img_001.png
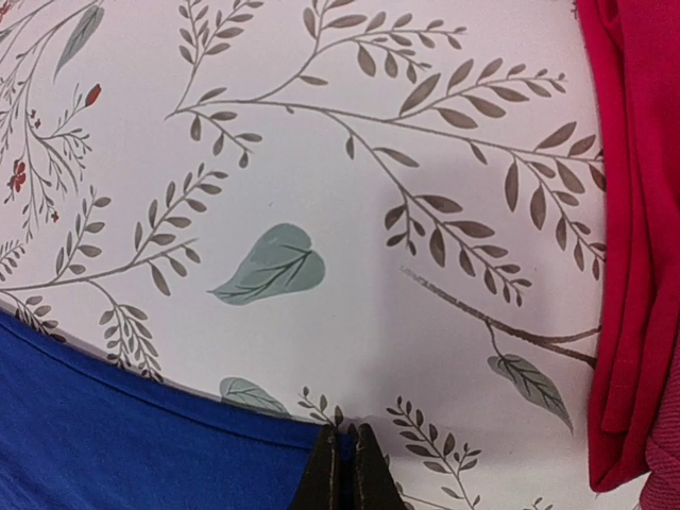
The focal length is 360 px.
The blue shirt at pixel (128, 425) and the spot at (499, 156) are 15 cm apart.
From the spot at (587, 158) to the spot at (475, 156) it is 3 cm.
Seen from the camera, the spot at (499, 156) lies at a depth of 8 cm.
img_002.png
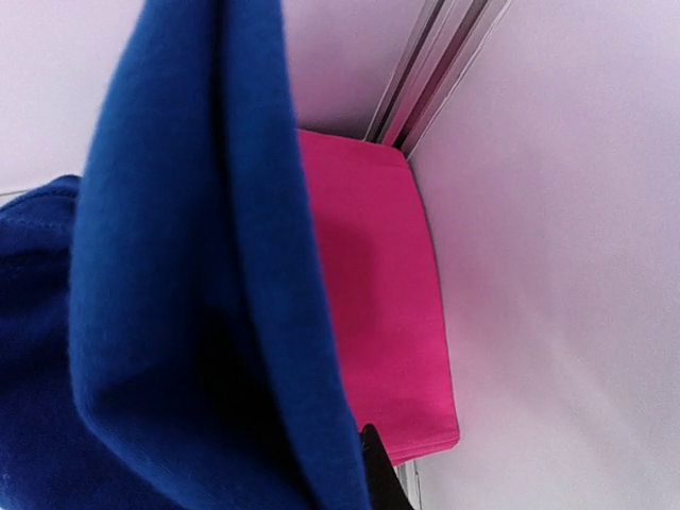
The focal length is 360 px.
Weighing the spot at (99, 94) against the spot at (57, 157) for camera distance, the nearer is the spot at (99, 94).
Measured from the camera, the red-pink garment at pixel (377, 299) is 25 cm away.
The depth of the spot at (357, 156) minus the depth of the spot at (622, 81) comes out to 18 cm.
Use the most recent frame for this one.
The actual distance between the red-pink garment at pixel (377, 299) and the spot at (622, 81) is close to 20 cm.
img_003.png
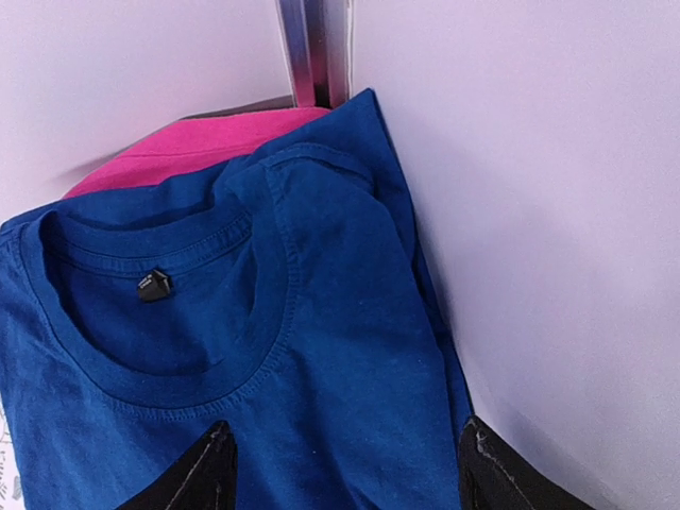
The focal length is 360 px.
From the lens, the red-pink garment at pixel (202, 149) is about 20 cm away.
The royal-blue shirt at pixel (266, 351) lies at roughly 16 cm from the camera.
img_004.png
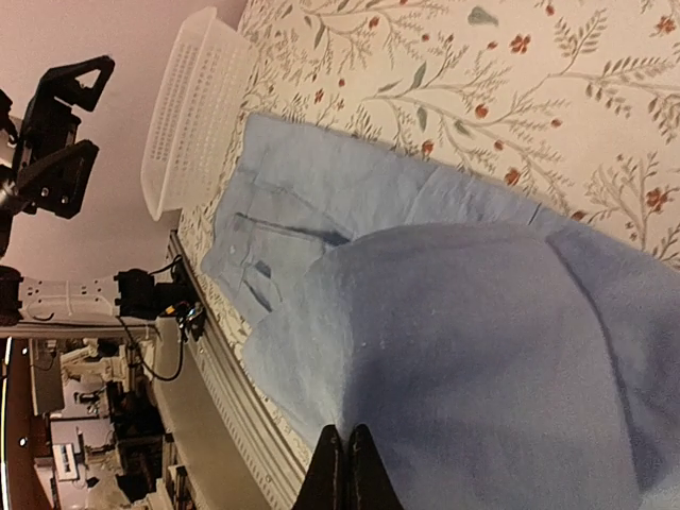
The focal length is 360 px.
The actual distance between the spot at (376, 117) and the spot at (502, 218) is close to 16 cm.
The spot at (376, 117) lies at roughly 32 cm from the camera.
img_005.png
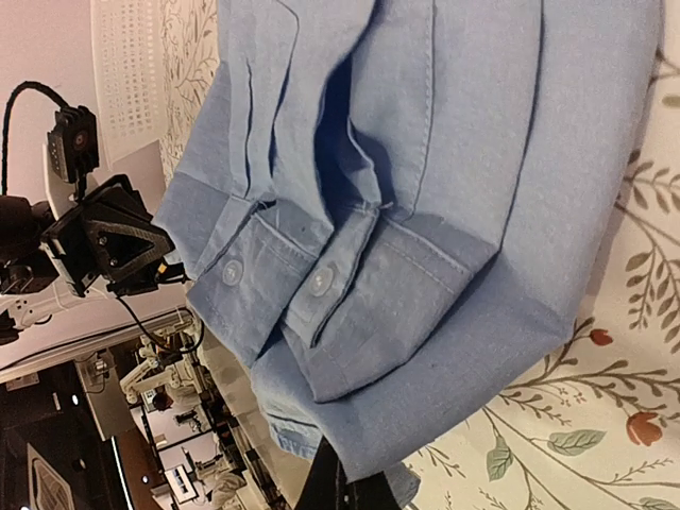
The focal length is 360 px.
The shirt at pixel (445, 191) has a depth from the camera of 11 cm.
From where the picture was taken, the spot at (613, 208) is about 7 cm away.
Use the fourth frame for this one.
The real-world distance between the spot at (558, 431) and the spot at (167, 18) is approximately 84 cm.
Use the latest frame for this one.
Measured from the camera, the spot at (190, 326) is 90 cm away.
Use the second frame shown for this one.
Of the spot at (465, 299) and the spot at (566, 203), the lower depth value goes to the spot at (566, 203).
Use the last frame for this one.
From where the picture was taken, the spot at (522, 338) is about 9 cm away.
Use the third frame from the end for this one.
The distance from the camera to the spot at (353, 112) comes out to 16 cm.
